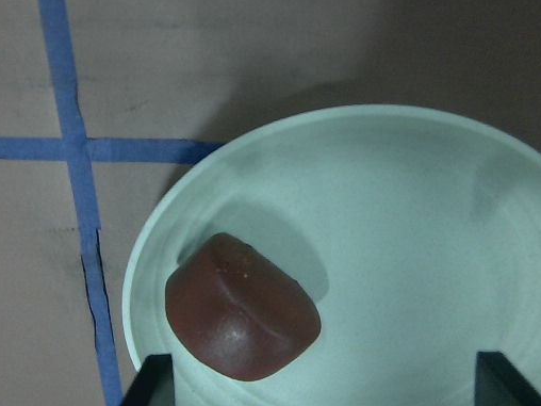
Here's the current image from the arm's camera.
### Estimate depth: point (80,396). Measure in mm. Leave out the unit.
272

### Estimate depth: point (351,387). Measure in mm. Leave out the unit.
250

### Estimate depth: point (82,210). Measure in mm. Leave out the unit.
217

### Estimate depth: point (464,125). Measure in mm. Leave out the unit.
161

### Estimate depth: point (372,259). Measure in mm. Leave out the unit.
215

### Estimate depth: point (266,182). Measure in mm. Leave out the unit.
199

